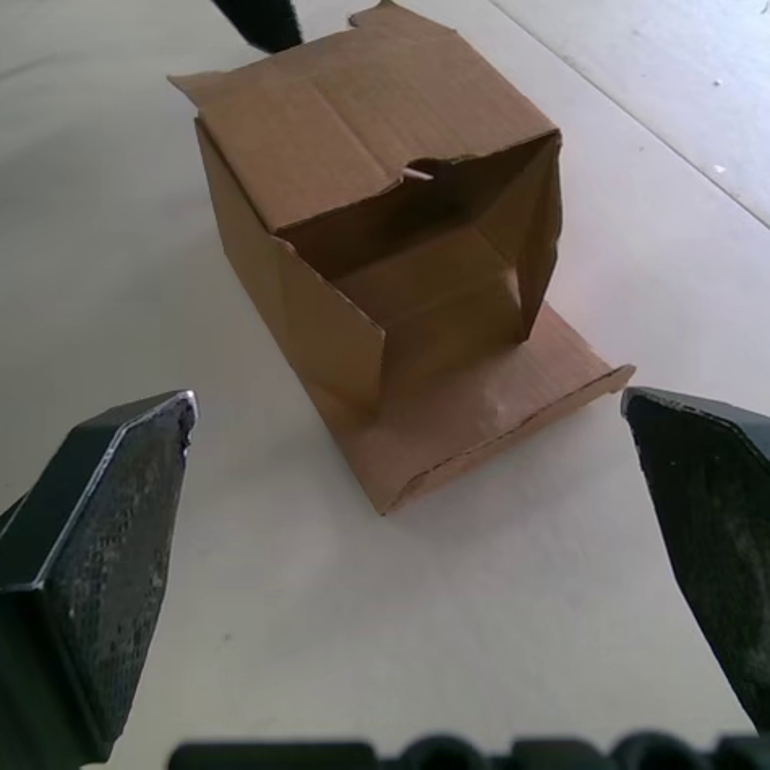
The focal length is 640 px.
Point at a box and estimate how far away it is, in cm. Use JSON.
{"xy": [385, 174], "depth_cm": 19.2}
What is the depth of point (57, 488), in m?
0.07
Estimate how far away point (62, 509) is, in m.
0.06
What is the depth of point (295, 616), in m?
0.18
